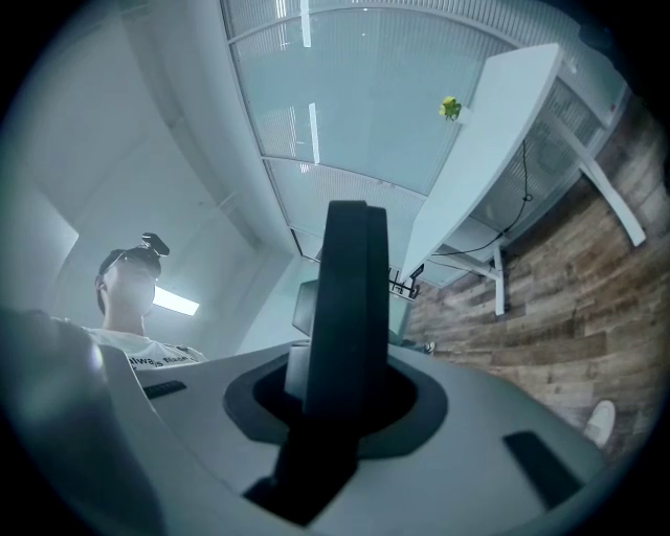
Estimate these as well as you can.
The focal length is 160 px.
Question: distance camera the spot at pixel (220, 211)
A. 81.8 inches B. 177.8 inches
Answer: A. 81.8 inches

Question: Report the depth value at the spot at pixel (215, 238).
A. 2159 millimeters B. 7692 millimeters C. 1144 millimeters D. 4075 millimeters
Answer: A. 2159 millimeters

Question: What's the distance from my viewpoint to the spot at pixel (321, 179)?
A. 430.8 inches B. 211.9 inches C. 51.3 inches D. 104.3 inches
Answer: C. 51.3 inches

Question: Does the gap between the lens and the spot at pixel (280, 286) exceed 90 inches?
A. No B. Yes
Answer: B. Yes

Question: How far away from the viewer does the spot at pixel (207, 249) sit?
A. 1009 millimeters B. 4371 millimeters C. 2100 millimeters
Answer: C. 2100 millimeters

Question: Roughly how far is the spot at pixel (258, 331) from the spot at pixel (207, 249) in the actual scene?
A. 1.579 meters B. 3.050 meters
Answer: A. 1.579 meters

